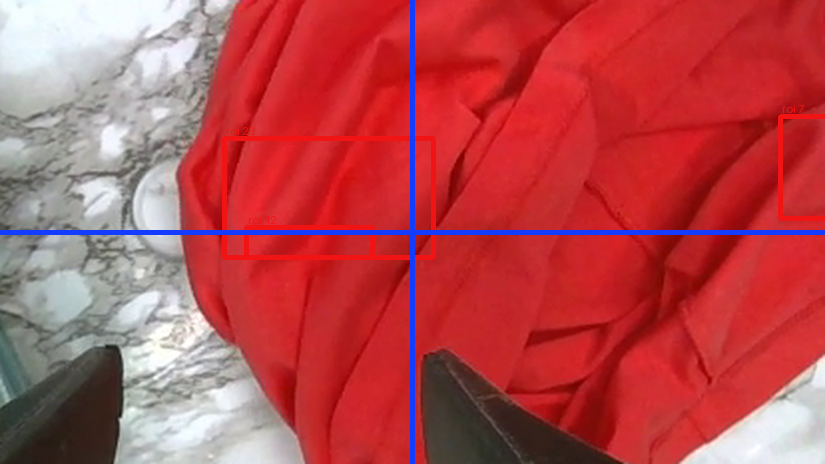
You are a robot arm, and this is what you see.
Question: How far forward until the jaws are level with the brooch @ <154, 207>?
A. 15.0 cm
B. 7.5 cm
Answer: A

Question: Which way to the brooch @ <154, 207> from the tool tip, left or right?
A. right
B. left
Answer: B

